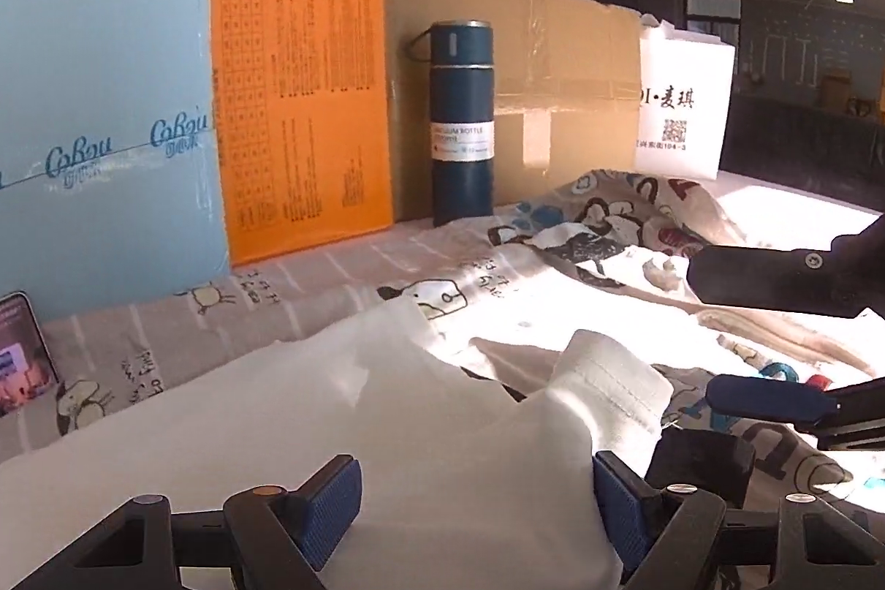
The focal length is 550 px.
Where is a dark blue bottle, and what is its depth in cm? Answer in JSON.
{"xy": [460, 44], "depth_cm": 47.7}
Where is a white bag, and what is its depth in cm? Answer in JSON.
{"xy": [688, 71], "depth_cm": 78.7}
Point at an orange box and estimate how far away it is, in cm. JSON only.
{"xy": [298, 38], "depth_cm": 44.2}
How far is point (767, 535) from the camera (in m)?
0.081
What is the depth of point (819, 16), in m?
4.278
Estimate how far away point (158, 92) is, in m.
0.327
